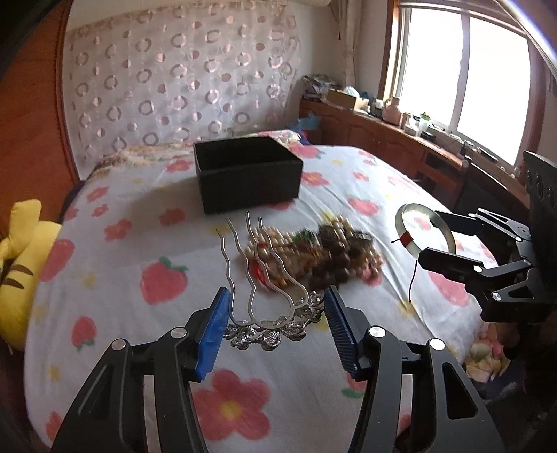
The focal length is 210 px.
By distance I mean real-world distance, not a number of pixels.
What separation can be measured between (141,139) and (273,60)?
4.863 ft

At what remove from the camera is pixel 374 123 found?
1328mm

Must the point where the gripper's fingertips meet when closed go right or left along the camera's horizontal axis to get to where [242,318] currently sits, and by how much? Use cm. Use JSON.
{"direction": "left", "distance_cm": 2.8}

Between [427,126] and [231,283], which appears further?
[427,126]

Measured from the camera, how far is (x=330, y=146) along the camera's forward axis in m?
0.50

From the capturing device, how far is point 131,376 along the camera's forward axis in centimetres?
5.0

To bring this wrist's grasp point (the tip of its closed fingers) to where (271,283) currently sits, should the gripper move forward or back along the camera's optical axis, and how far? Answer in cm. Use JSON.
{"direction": "forward", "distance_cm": 5.2}

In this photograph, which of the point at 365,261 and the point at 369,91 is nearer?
the point at 365,261

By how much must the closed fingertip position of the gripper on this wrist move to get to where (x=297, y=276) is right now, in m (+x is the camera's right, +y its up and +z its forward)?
(0.018, -0.001, 0.059)

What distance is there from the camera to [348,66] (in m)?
1.56

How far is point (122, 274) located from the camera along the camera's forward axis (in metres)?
0.17

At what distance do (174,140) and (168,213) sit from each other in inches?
77.08

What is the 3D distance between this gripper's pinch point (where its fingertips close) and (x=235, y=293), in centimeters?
5.8

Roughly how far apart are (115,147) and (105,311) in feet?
7.01

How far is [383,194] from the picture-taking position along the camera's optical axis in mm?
335

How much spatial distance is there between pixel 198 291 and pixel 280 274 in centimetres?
7.4

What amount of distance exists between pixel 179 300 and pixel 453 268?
0.709ft

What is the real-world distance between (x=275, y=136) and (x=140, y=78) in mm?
1392

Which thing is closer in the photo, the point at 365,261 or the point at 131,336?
the point at 131,336

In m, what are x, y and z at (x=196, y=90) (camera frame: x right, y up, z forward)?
(-0.753, 1.349, 1.524)

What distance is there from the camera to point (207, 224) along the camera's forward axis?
9.39 inches

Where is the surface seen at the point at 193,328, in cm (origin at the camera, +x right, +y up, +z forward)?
(-3.6, -3.8, 7.9)

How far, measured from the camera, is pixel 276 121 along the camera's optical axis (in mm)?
2054

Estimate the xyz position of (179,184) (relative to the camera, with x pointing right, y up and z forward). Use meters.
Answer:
(-0.155, 0.082, 0.305)

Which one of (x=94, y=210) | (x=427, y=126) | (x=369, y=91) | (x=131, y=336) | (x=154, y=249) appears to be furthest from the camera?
(x=369, y=91)

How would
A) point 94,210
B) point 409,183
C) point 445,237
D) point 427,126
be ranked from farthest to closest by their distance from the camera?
point 427,126 > point 409,183 > point 94,210 > point 445,237

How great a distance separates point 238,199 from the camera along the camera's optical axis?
0.821 feet
